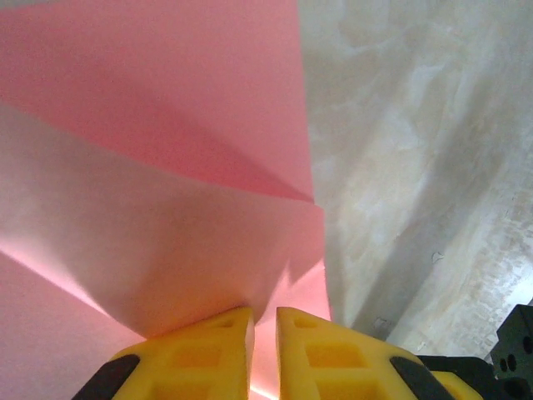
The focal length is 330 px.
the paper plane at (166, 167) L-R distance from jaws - 0.02 m left.
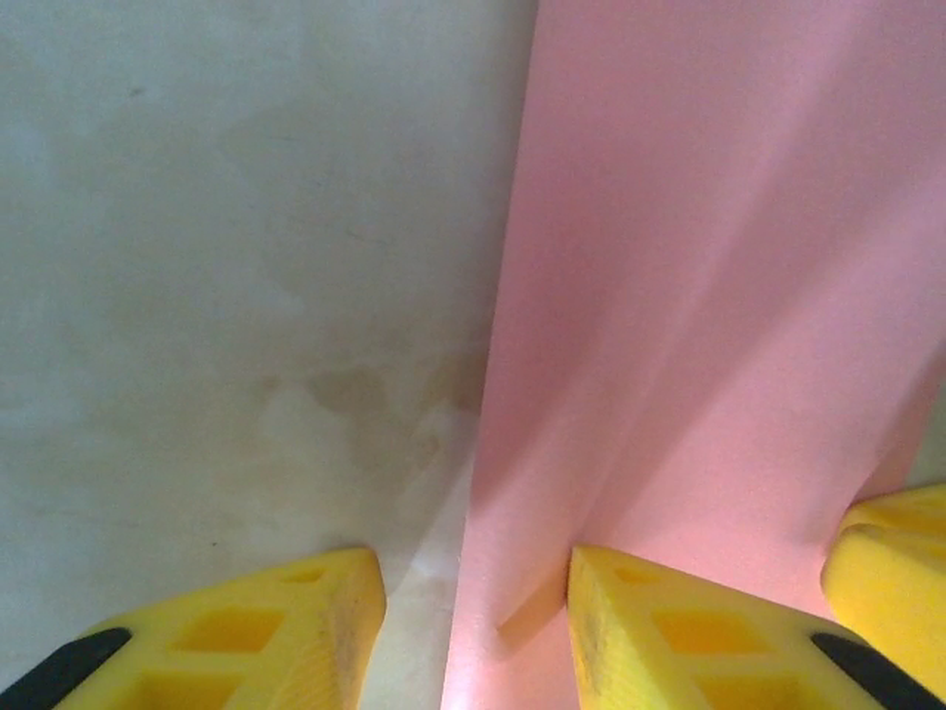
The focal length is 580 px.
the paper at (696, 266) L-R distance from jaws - 0.03 m right.
